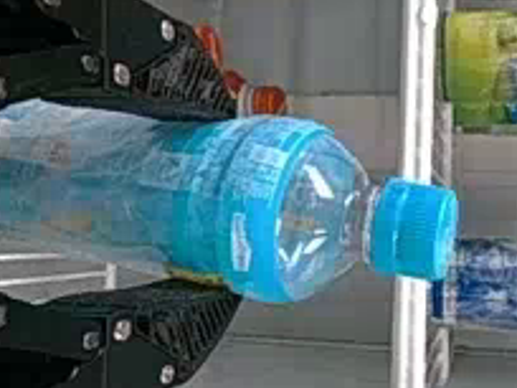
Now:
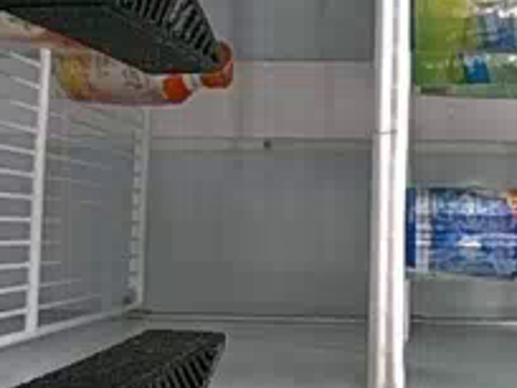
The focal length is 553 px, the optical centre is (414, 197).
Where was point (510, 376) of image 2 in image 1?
out of view
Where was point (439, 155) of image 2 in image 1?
[488, 186]
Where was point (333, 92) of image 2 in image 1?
[384, 125]
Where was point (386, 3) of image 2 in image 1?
[410, 72]
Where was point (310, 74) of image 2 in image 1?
[363, 108]
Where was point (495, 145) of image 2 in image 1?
out of view
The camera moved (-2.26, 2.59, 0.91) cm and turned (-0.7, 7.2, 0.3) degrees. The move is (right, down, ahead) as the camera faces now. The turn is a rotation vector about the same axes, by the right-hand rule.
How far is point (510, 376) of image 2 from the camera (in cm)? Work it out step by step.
In image 1: out of view, so can't triangulate
Depth by eye ≈ 36.2 cm
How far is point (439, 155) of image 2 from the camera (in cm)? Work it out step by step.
In image 1: (488, 186)
Lens distortion: small
Without the rotation = (488, 186) rotated by (0.7, -7.2, -0.3) degrees = (418, 179)
Disparity in y = 179 - 155 = 24 px
Pixels from centre = 179 - 197 = -18 px
Depth = (focal length × move down - pixels from centre × move ahead) / disparity = (553 × 2.59 - (-18) × 0.91) / 24 = (1432.27 - (-16.38)) / 24 = 1448.65 / 24 = 60.4 cm
